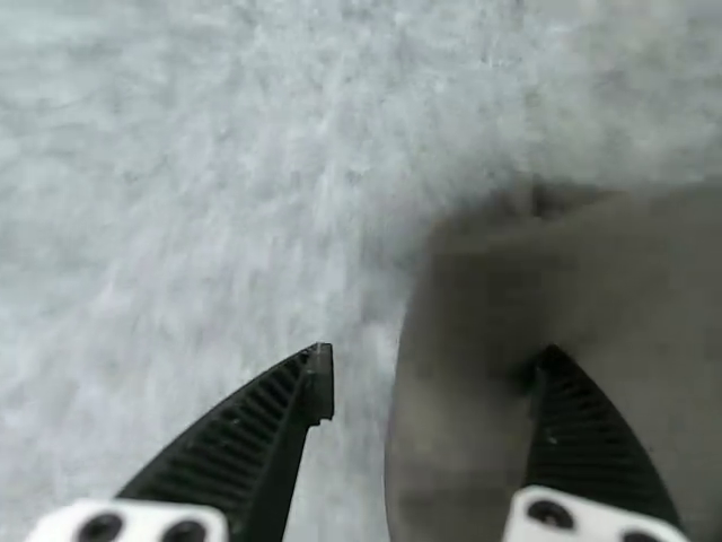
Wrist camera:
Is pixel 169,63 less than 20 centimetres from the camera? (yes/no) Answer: yes
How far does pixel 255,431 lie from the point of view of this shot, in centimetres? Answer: 9.4 centimetres
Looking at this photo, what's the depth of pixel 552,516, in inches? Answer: 2.9 inches
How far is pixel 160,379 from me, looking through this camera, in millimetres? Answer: 153 millimetres
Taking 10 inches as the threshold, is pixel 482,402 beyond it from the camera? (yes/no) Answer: no
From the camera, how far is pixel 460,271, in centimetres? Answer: 12.8 centimetres
